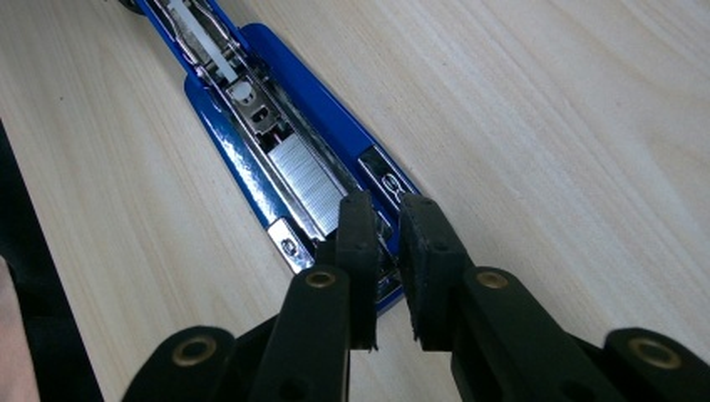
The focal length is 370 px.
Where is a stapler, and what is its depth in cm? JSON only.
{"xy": [303, 156], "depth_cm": 13.4}
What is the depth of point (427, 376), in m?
0.133
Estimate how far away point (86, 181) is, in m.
0.178
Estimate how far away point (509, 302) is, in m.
0.065
